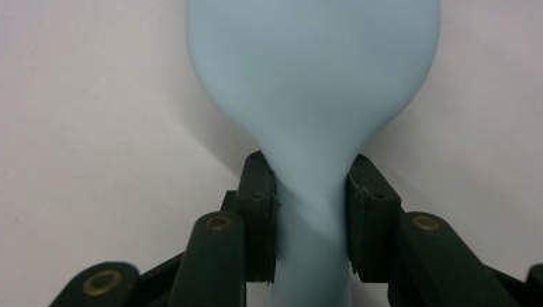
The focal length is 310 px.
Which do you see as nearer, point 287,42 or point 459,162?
point 287,42

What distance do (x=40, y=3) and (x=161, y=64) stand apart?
5.9 cm

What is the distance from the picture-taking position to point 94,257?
0.11 meters

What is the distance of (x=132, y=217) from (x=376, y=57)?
100 millimetres

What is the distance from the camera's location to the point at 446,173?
0.359 feet

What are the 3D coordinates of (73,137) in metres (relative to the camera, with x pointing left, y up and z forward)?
(0.077, 0.006, 0.120)

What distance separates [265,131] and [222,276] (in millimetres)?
36

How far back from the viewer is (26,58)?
4.95 inches

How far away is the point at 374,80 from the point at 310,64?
0.051 feet

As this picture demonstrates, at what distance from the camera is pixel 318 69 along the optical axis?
0.07 m

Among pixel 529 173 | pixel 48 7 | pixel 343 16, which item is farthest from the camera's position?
pixel 48 7

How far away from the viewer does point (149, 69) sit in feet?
0.40

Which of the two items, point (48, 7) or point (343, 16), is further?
point (48, 7)

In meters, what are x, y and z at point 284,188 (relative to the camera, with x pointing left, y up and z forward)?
(-0.003, -0.009, 0.077)

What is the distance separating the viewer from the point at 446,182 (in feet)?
0.36

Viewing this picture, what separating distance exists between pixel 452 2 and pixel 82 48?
148 mm

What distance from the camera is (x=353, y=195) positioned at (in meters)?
0.07

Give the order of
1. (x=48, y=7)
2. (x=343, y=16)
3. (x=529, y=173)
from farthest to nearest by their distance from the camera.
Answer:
(x=48, y=7), (x=529, y=173), (x=343, y=16)

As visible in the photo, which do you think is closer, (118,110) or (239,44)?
(239,44)

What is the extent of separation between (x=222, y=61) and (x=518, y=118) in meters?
0.11

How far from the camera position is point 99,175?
0.12 metres

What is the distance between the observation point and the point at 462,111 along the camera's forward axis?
11.2 centimetres

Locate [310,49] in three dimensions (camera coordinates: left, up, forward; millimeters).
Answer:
(-9, 24, 70)
